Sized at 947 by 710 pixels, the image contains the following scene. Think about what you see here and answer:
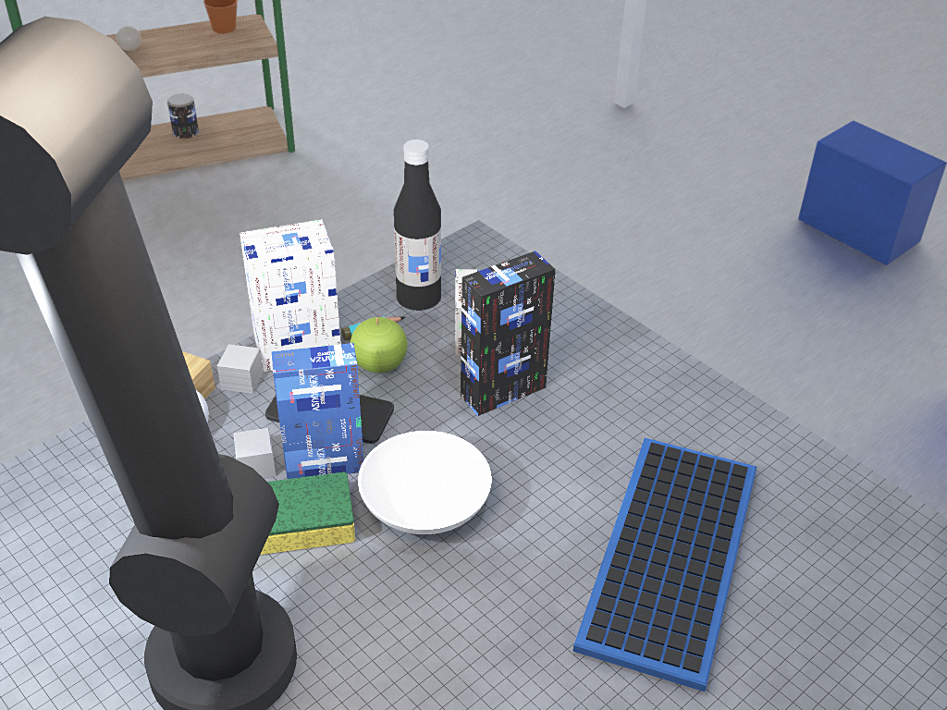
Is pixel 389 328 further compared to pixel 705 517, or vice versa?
pixel 389 328

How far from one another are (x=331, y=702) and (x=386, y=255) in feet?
6.339

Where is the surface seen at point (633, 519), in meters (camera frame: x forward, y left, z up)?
(1.220, -0.171, -0.176)

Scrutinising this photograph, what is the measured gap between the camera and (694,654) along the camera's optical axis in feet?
3.601

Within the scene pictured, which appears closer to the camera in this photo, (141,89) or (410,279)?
(141,89)

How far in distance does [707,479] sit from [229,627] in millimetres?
552

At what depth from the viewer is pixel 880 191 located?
282.6 centimetres

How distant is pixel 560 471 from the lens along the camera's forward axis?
4.243 feet

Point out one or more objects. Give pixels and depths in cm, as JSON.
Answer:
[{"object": "box", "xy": [319, 410], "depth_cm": 121.2}]

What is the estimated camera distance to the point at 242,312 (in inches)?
107.35

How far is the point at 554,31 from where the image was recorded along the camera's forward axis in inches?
153.02

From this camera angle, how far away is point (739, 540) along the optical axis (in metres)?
1.207

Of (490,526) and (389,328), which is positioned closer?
(490,526)

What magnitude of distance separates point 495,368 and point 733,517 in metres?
0.315

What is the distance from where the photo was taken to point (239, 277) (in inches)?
111.39

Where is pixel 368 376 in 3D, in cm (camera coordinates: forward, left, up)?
(140.7, 12.9, -2.7)

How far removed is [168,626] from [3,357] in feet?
6.013

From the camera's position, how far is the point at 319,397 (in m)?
1.200
